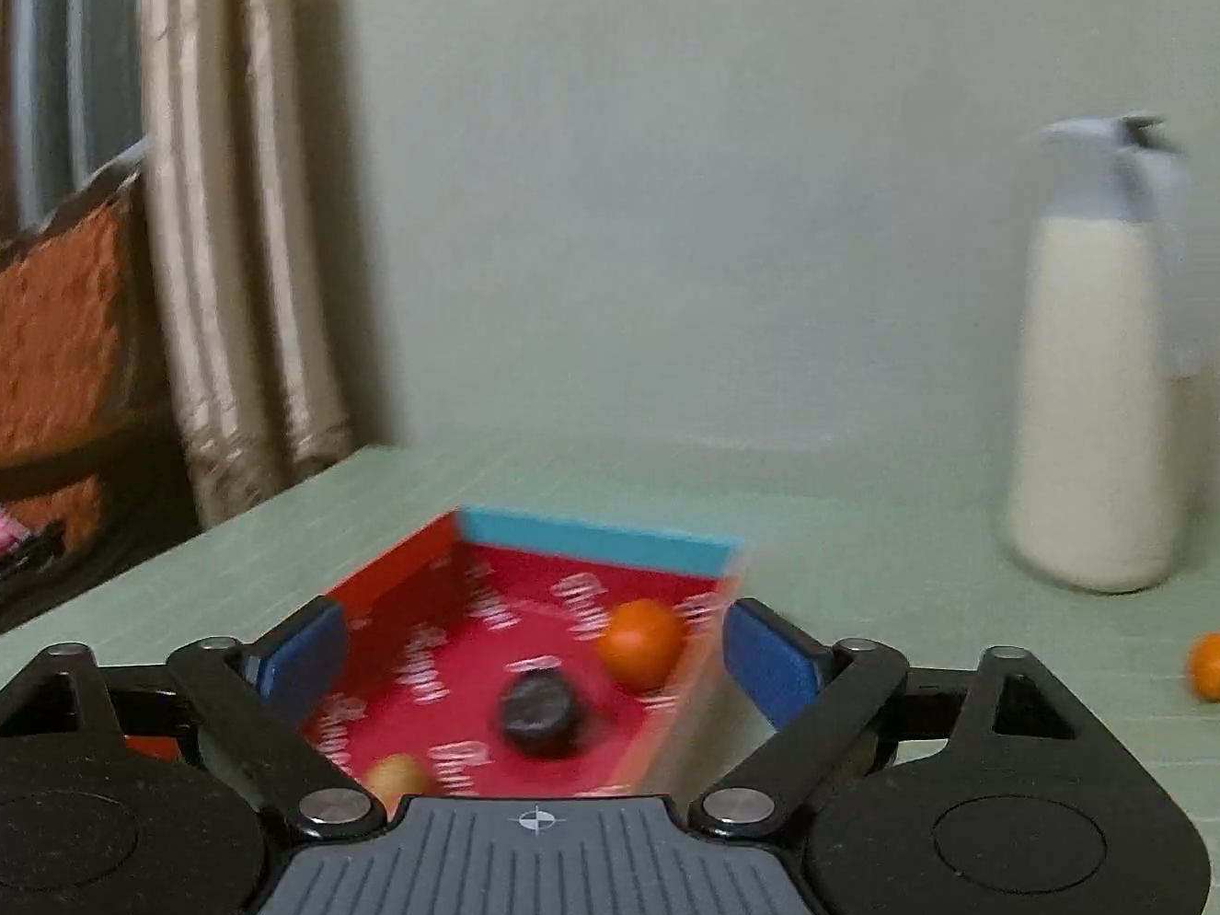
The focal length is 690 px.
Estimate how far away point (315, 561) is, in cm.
46.5
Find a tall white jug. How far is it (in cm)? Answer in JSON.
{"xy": [1100, 377], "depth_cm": 26.7}
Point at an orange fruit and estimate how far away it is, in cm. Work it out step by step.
Pixel: (640, 642)
Endpoints: (618, 687), (664, 604)
Size in the image = √((664 - 618)² + (687 - 604)²) = 95 px
True size ≈ 4.3 cm
Depth = focal length × true size / size in the image = 690 × 4.3 / 95 = 31.2 cm
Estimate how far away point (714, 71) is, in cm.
46.9
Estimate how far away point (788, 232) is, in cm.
48.0
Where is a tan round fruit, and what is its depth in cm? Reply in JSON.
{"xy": [397, 778], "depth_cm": 23.1}
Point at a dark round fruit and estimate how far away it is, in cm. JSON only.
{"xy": [539, 713], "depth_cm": 26.3}
